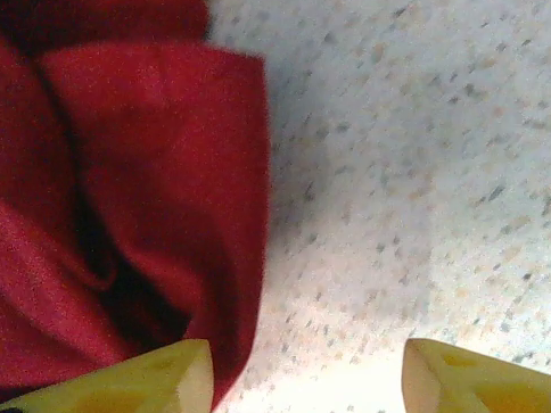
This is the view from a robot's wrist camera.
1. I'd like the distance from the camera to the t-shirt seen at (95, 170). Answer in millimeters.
133
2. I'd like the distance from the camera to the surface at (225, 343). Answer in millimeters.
123
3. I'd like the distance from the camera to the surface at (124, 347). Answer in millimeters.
129
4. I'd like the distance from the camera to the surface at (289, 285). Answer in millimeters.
140
